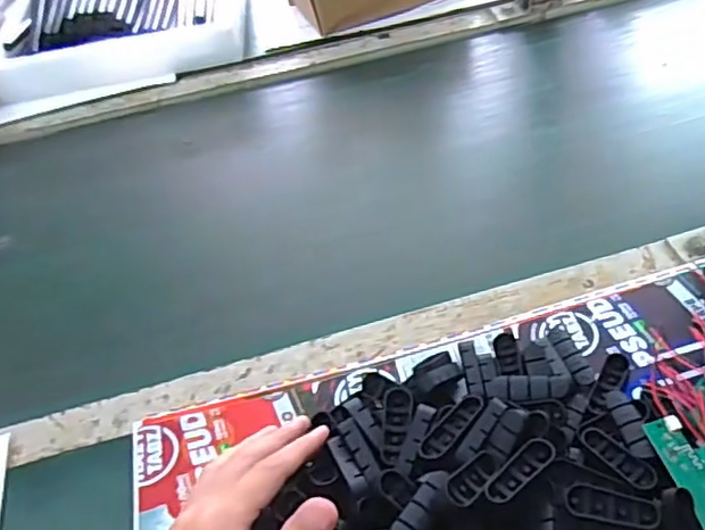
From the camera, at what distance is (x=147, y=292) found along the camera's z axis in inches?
29.31

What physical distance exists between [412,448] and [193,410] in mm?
167

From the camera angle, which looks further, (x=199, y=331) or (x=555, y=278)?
(x=199, y=331)

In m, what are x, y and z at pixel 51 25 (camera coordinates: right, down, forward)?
(-0.353, -0.286, 0.875)

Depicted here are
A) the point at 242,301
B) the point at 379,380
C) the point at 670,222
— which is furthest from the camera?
the point at 242,301

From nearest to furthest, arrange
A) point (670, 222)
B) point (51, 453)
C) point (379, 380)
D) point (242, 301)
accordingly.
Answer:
point (379, 380)
point (51, 453)
point (670, 222)
point (242, 301)

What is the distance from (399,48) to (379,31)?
39 millimetres

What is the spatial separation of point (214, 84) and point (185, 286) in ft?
0.781

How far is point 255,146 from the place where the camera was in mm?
807

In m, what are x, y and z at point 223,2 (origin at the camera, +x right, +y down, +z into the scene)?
(-0.165, -0.346, 0.932)

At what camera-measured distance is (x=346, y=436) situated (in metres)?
0.399

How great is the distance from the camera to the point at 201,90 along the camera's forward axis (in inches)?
32.41

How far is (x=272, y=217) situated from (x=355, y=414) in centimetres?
45.3

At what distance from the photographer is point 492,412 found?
15.15 inches

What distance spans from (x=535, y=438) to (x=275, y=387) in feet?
0.624

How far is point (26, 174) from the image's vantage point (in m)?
0.806

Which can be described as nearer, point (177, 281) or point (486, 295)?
point (486, 295)

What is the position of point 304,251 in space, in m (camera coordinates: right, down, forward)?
(-0.055, -0.016, 0.848)

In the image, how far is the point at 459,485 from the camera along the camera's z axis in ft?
1.133

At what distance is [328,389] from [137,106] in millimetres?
499

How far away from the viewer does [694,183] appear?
0.695m

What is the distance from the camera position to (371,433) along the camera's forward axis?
39.8 cm
